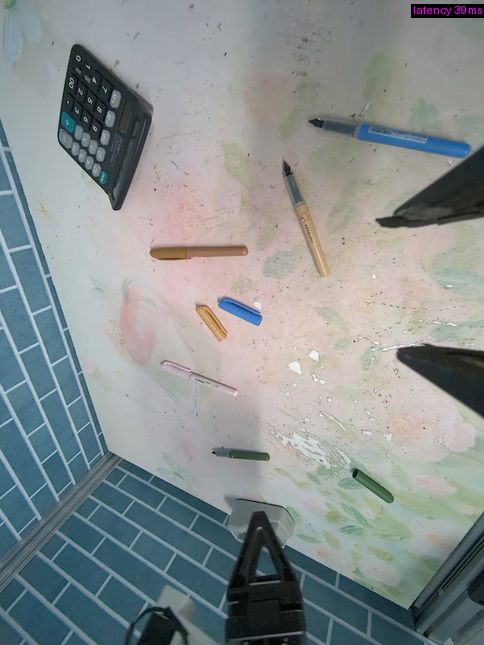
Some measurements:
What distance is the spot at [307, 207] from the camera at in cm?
26.6 cm
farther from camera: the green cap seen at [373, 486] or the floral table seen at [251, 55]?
the green cap
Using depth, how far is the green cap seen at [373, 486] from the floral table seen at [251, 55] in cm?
54.5 cm
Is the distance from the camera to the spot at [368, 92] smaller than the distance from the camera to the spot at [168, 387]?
yes
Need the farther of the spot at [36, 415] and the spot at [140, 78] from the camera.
the spot at [36, 415]
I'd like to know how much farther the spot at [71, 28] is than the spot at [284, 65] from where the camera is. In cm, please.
6.1 cm
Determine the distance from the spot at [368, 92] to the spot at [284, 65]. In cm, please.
7.4 cm
